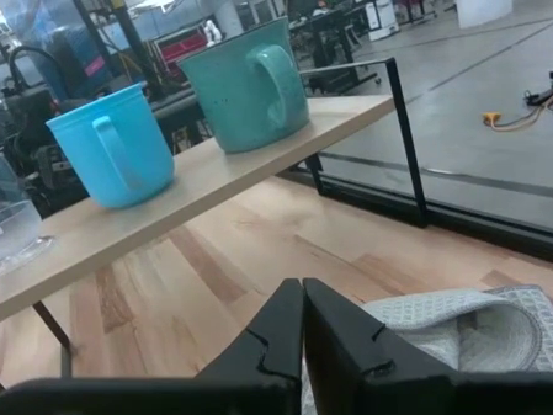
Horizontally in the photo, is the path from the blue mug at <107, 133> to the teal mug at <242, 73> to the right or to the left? right
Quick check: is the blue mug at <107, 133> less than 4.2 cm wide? nope
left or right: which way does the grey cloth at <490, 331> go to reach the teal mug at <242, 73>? left
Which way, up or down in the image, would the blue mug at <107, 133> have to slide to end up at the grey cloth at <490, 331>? down
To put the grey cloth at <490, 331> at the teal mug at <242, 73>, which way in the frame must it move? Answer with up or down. up
